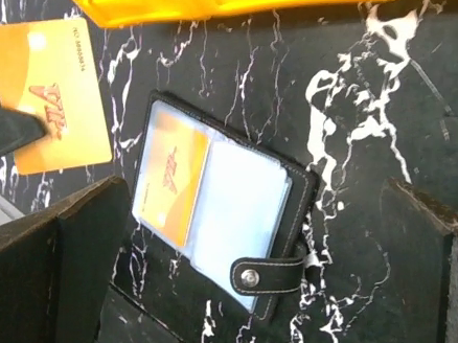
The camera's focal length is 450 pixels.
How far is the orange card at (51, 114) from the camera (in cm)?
25.5
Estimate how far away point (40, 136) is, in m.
0.256
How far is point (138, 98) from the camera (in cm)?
36.7
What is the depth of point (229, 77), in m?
0.299
